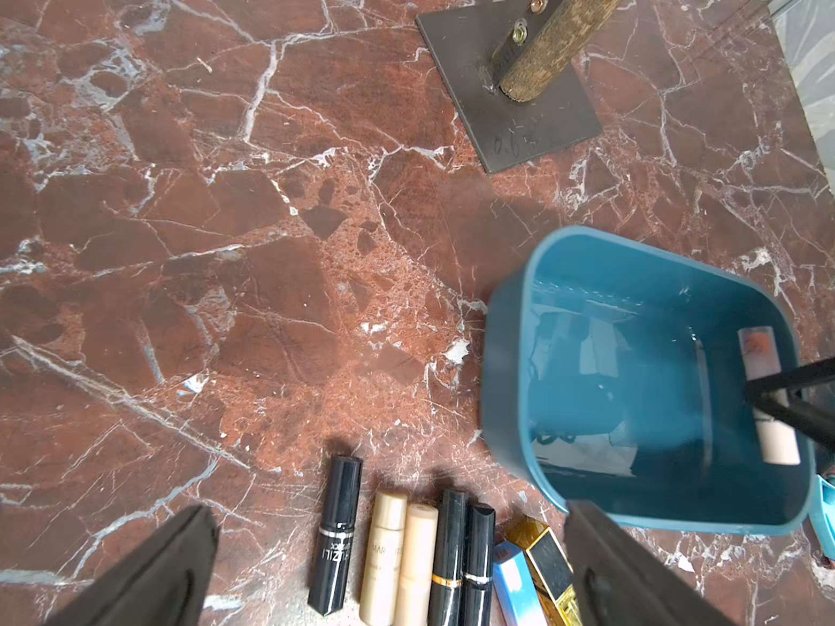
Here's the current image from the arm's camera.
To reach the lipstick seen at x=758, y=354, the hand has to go right.
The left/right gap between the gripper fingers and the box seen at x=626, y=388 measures 19.9 cm right.
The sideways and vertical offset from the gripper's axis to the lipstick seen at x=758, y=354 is 27.7 cm right and 5.5 cm down.
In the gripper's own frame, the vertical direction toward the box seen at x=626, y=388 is down.
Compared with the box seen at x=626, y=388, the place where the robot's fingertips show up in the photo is lower.
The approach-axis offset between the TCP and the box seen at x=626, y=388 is 17.9 cm.
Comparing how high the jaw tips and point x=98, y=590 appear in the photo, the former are higher.
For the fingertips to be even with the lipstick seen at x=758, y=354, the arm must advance 16.5 cm.
